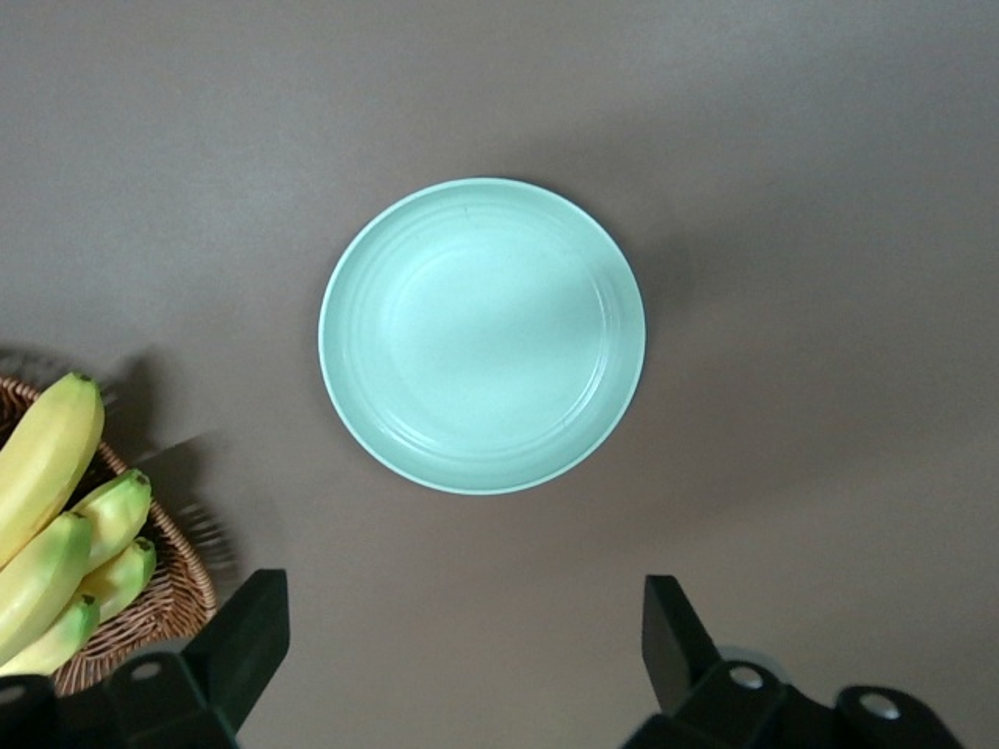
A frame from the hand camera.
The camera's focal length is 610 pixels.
Which image direction, left or right, takes a centred tool toward the bananas? Format: JSON
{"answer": "left"}
To slide the bananas toward the centre of the photo, which side of it should you push on, left or right? Format: JSON
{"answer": "left"}
